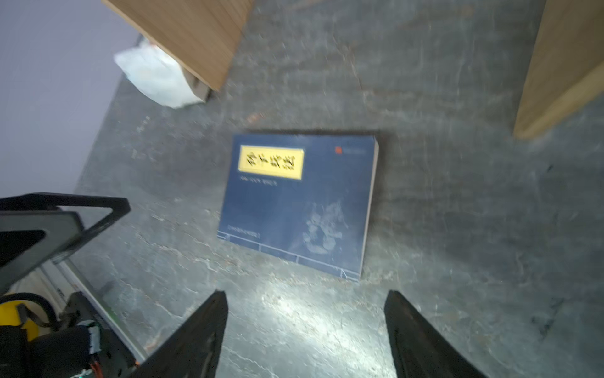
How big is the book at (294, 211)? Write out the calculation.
Actual span: about 13.4 cm
Endpoints: (288, 260), (305, 133)
Span in the image = sqrt((305 - 288)^2 + (260 - 133)^2) = 128 px
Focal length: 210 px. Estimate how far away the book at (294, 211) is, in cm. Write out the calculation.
Depth = focal length * actual span / span in the image = 210 * 13.4 / 128 = 22.0 cm
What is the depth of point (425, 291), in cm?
18.7
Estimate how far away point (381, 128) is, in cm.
23.1
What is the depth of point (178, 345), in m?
0.063
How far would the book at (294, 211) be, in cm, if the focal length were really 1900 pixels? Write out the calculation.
Depth = focal length * actual span / span in the image = 1900 * 13.4 / 128 = 198.9 cm
